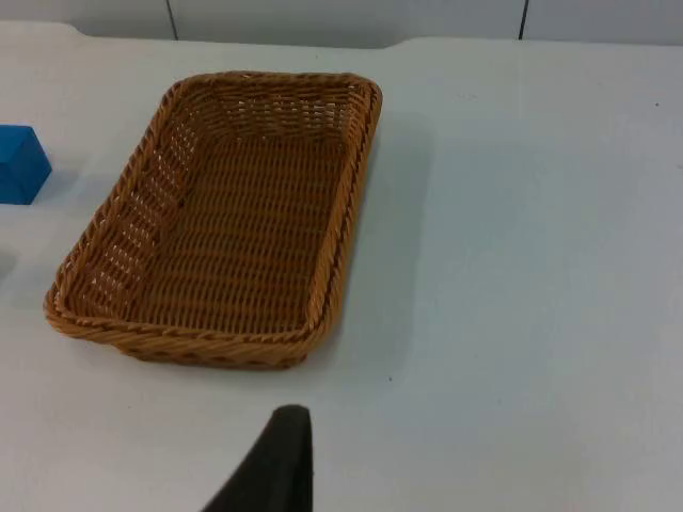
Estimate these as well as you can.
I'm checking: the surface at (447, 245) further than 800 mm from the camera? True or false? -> false
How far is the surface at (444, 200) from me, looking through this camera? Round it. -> Roughly 56 cm from the viewpoint.
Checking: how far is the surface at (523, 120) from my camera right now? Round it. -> That's 63 cm.
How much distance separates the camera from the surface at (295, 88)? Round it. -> Estimated at 58 cm.
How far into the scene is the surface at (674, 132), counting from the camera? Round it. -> That's 61 cm.
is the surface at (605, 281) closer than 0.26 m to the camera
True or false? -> false
